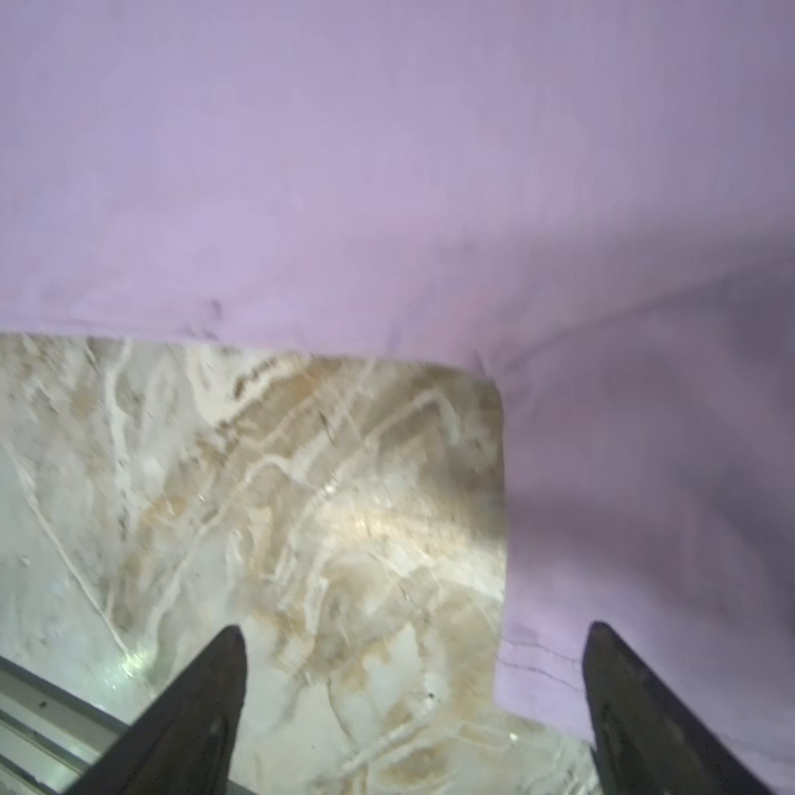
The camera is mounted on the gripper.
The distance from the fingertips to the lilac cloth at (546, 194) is 10.5 centimeters.
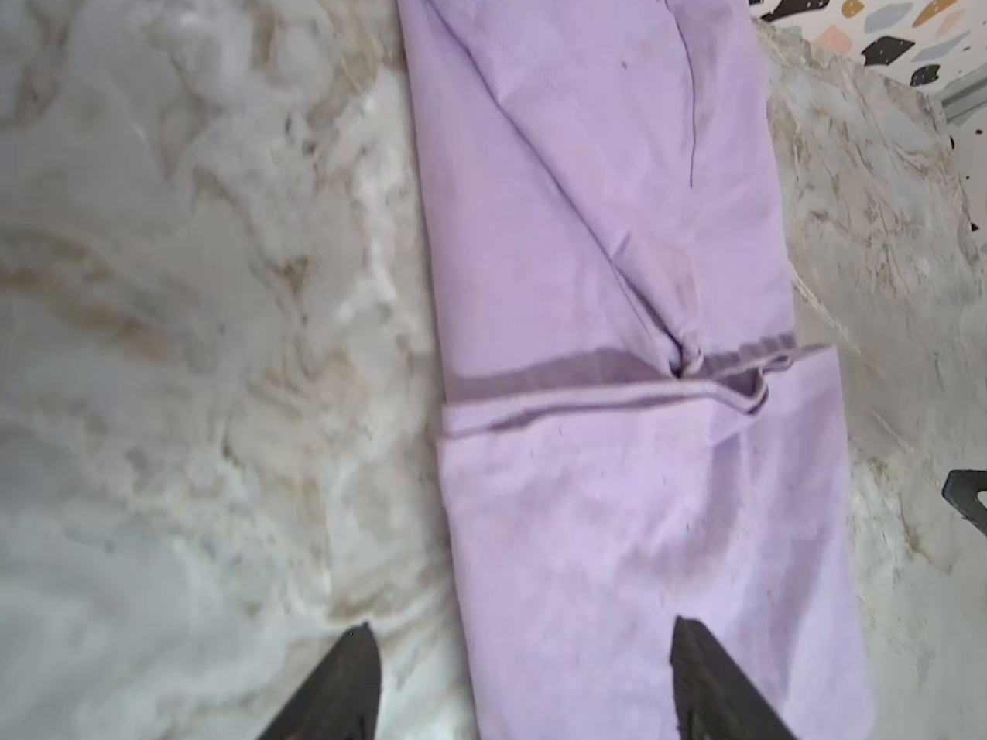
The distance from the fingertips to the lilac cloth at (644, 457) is 15.1 centimeters.
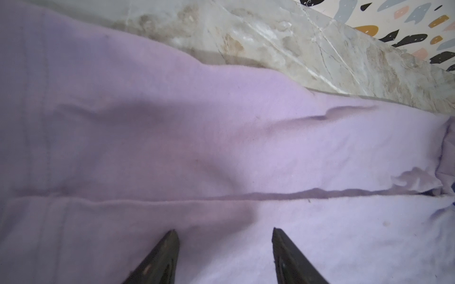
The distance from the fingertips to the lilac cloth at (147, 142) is 7.3 centimeters.
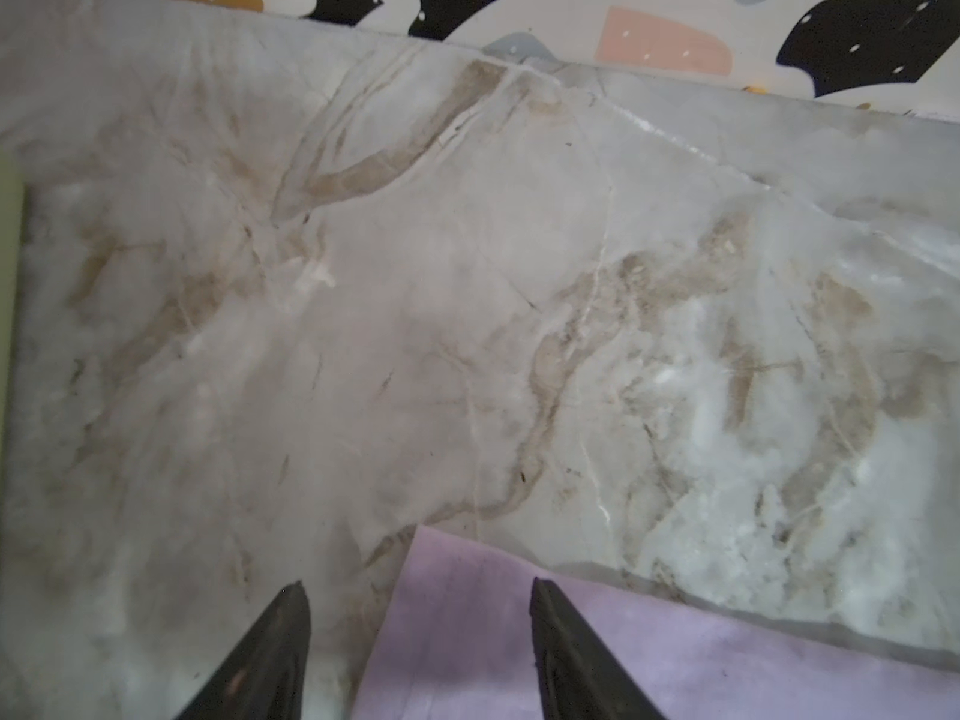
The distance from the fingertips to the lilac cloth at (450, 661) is 2.5 centimeters.
